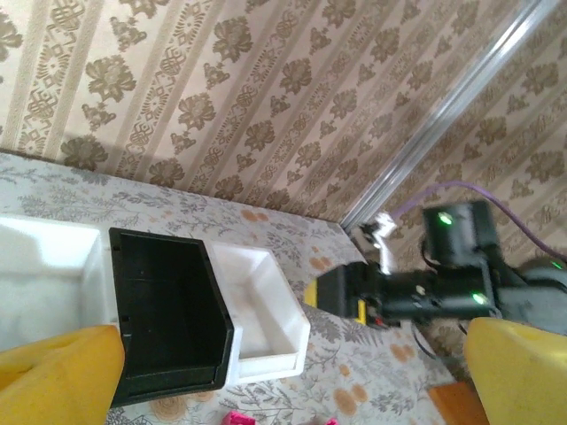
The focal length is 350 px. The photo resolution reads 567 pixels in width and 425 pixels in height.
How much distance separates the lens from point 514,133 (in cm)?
74.7

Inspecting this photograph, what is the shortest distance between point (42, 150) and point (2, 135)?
5.1 centimetres

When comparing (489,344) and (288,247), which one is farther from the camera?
(288,247)

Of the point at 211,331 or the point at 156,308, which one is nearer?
the point at 211,331

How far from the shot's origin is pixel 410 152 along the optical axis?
0.909 m

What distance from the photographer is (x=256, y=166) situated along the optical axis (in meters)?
0.744

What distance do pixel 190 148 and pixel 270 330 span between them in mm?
360

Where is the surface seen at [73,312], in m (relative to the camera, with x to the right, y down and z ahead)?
(-0.233, 0.108, 0.374)

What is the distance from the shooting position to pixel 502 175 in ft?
2.465

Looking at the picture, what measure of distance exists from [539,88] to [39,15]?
2.921ft

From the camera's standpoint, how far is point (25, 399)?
63 millimetres

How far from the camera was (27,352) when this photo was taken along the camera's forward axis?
0.248ft

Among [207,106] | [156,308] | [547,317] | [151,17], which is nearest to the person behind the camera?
[547,317]

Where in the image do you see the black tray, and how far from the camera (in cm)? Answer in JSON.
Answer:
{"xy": [167, 310], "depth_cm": 44.4}

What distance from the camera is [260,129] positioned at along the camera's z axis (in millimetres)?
685

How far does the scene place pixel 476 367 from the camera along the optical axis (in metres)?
0.089

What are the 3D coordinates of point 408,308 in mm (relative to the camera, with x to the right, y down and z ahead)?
(133, 104, 373)

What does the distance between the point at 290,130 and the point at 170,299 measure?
1.378 feet
